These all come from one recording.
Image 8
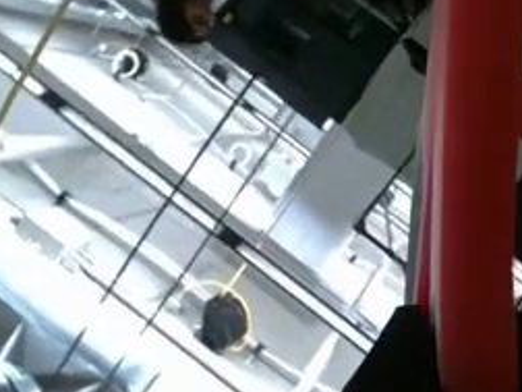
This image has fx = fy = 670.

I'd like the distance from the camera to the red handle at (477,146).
In camera coordinates, the red handle at (477,146) has a depth of 0.08m.

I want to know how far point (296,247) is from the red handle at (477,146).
The distance from point (296,247) to the red handle at (477,146) is 3.67m.

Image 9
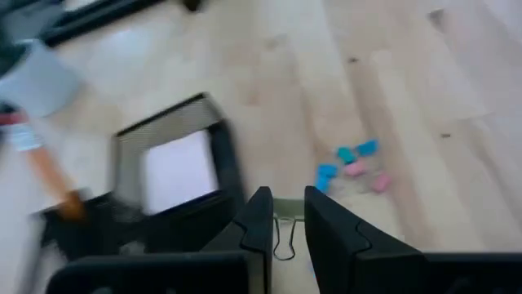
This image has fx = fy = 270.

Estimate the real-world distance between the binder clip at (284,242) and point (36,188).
A string stretched from the binder clip at (284,242) to point (36,188) would measure 0.33m.

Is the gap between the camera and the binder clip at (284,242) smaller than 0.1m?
no

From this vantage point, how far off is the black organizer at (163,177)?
In camera coordinates, the black organizer at (163,177) has a depth of 0.25m.

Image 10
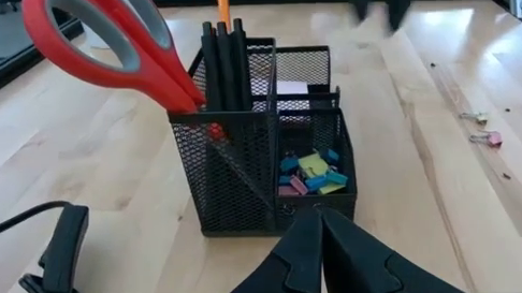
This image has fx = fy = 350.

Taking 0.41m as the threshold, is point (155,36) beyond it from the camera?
no

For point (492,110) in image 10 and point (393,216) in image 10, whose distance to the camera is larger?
Of point (492,110) in image 10 and point (393,216) in image 10, the one sitting further away is point (492,110) in image 10.

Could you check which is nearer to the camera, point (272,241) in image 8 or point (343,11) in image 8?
Of point (343,11) in image 8 and point (272,241) in image 8, the one nearer the lens is point (343,11) in image 8.

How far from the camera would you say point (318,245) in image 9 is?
Relative to the camera, point (318,245) in image 9 sits at a depth of 0.08m.

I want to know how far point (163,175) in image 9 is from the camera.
The z-distance from the camera to point (163,175) in image 9 is 0.25m.

